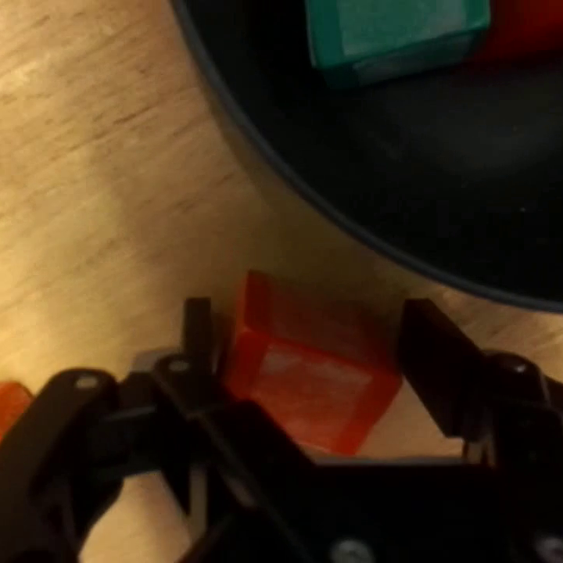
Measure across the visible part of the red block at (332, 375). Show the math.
Real size ≈ 4.3 cm
Edge pixels: (233, 343), (394, 395)
Size in pixels = √((394 − 233)² + (395 − 343)²) = 169 px
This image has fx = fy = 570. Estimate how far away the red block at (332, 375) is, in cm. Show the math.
Distance = focal length × real size ÷ size in pixels = 570 × 4.3 ÷ 169 = 14.5 cm
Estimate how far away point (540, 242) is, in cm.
13.2
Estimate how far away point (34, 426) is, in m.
0.101
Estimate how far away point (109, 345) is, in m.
0.171
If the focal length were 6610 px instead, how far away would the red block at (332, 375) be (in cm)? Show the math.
Distance = focal length × real size ÷ size in pixels = 6610 × 4.3 ÷ 169 = 168.2 cm
